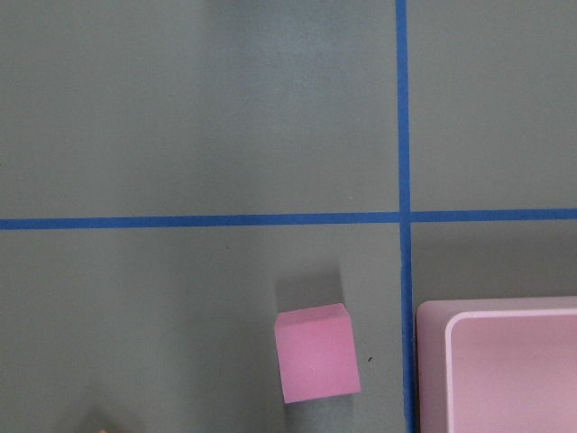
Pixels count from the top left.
(1) Jaw opening for the pink cube at <315, 342>? (Unit: cm)
Solution: 5.8 cm
(2) What's the range from the camera to the pink cube at <315, 342>? (Unit: cm)
Solution: 31.7 cm
